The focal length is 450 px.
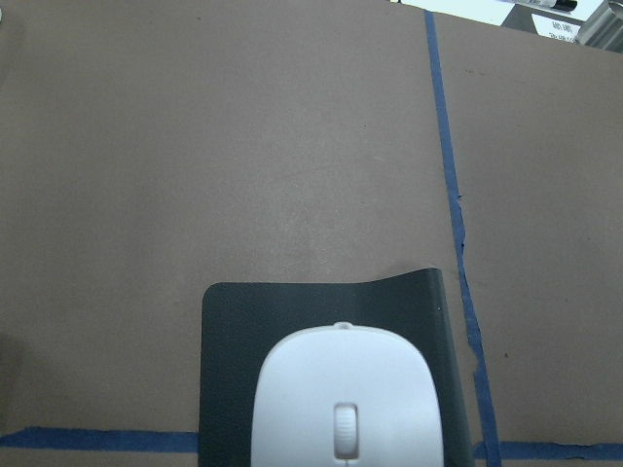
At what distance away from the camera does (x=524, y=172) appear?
0.38 meters

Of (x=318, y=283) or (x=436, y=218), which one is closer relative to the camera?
(x=318, y=283)

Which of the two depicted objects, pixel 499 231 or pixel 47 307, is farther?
pixel 499 231

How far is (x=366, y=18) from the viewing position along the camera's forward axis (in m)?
0.43

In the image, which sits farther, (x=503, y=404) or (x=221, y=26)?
(x=221, y=26)

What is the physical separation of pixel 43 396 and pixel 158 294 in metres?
0.08

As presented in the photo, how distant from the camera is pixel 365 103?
0.38 m

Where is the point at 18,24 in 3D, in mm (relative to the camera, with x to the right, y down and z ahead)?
(-220, -159, 337)

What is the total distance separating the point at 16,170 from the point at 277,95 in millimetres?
191

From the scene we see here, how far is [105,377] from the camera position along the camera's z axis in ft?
0.80

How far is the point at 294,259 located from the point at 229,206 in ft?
0.19

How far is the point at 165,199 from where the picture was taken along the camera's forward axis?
299mm

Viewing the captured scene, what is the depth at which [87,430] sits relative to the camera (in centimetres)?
23.0

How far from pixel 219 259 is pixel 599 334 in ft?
0.90

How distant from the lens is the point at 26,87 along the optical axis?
1.033 feet

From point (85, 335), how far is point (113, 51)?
0.22 m

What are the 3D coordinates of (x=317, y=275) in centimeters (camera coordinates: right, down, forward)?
(0.4, 2.6, 29.8)

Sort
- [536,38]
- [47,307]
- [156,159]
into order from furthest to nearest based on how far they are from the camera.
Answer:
[536,38]
[156,159]
[47,307]

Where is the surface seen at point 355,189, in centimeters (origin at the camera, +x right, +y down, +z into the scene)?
(3.3, -3.5, 33.7)

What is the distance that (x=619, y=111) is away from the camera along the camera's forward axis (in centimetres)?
45.2

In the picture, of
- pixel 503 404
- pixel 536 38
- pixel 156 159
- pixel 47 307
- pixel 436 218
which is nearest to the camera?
pixel 47 307

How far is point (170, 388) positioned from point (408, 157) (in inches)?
9.52

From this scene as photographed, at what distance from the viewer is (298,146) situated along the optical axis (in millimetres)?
343
